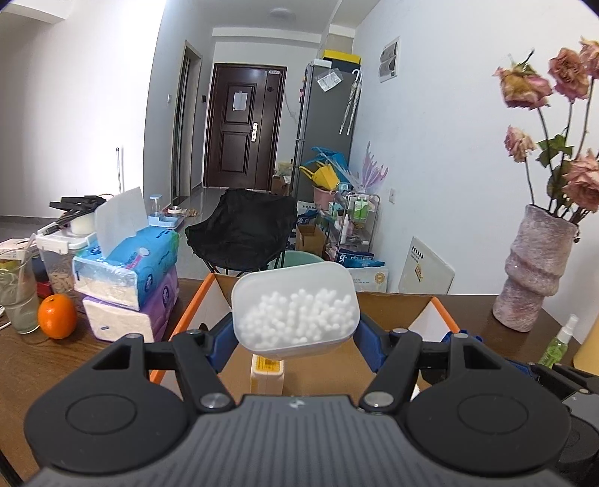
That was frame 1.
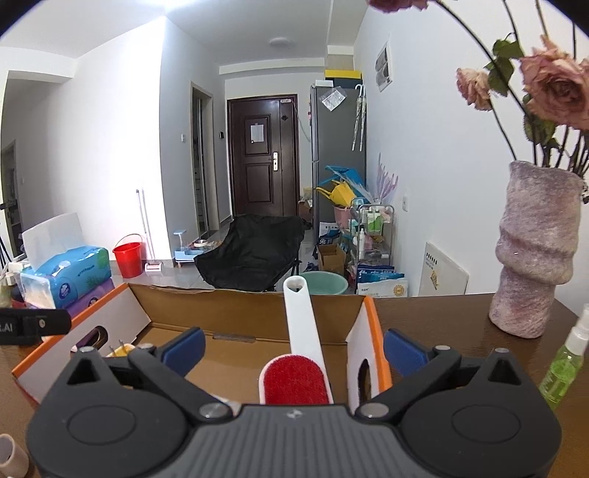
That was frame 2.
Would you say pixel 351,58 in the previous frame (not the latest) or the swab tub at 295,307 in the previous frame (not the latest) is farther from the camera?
Pixel 351,58 in the previous frame (not the latest)
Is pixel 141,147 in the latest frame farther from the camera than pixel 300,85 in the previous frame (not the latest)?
No
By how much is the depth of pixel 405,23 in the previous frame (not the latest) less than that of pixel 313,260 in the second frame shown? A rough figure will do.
4 feet
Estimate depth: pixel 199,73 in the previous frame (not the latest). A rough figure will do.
About 10 feet
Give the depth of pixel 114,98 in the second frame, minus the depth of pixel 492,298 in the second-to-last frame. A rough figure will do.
5 feet
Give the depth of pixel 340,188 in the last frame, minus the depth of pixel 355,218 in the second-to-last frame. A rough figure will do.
2 feet
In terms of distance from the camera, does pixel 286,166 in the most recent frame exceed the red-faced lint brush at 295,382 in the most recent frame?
Yes
